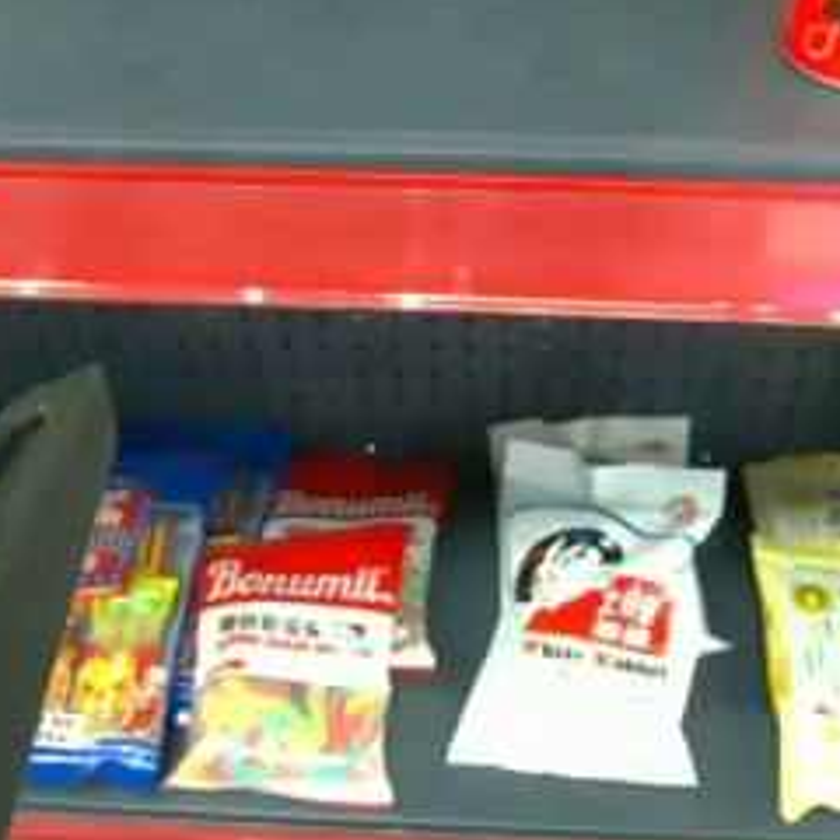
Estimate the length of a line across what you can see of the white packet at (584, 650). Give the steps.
Actual size: about 18.7 cm
Edges: (571, 773), (605, 467)
Apparent size = sqrt((605 - 571)^2 + (773 - 467)^2) = 308 px
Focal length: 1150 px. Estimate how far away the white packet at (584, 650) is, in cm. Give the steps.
Depth = focal length * actual size / apparent size = 1150 * 18.7 / 308 = 69.8 cm
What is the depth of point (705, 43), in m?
0.387
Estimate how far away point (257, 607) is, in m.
0.684
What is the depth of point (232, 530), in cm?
76.0
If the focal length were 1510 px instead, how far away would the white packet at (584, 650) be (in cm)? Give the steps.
Depth = focal length * actual size / apparent size = 1510 * 18.7 / 308 = 91.7 cm
